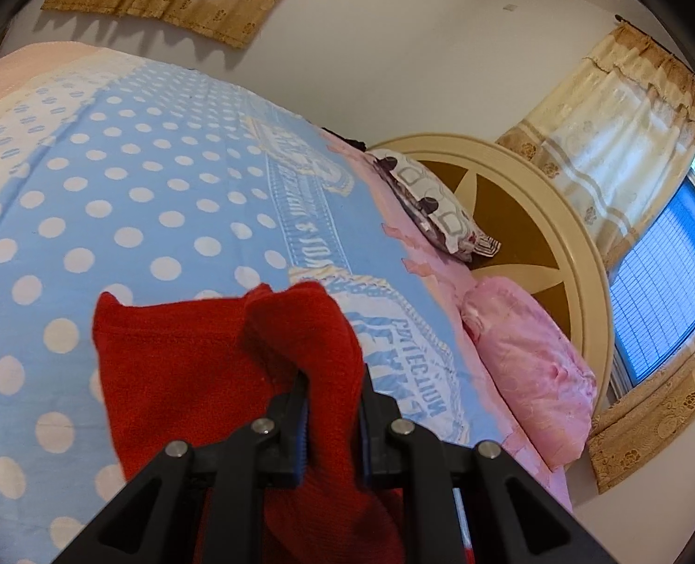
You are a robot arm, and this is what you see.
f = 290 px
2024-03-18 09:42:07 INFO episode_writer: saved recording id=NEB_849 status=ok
Which has the larger depth value, the patterned pillow at column 435, row 210 or the bedspread at column 123, row 224? The patterned pillow.
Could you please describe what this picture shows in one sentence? A black gripper is at a piece of red fabric over a bed with a blue polka-dot cover, two pillows and a rounded headboard, near a curtained window.
What distance is the round cream headboard at column 551, row 243 from the camera at, in mm? 774 millimeters.
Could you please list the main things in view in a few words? Gripper, red fabric, bed, pillows, headboard, curtains, window.
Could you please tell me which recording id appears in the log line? The recording id is NEB_849.
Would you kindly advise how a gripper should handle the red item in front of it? Pinch a fold of the soft fabric firmly and lift it slowly so it doesn't slip.
